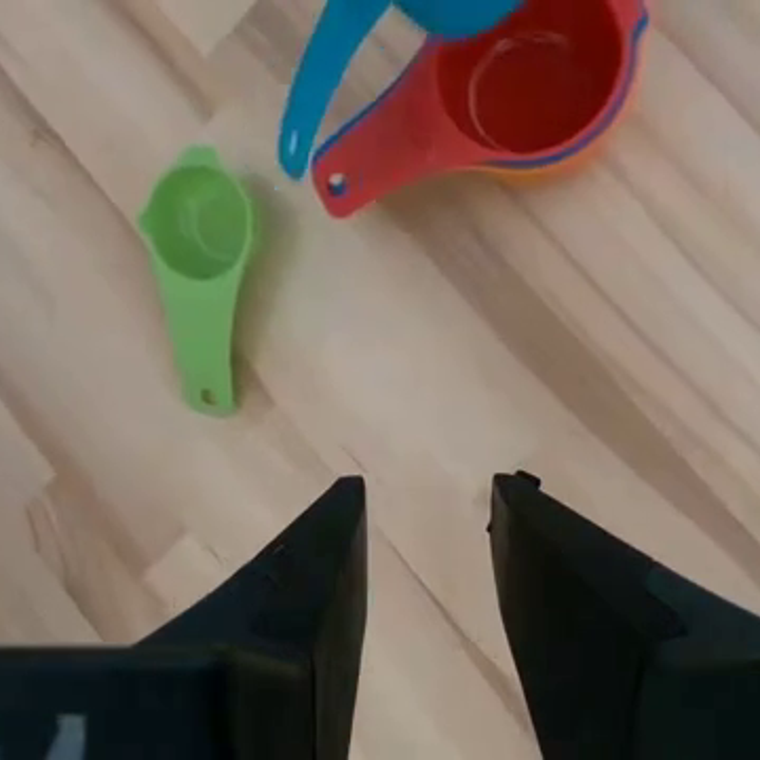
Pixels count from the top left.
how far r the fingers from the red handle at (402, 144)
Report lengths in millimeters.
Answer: approximately 208 mm
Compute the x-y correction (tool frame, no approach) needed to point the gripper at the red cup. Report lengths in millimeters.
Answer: 51 mm right, then 69 mm up
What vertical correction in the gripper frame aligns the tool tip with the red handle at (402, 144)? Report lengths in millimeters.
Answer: 50 mm up
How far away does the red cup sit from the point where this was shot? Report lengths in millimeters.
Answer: approximately 315 mm
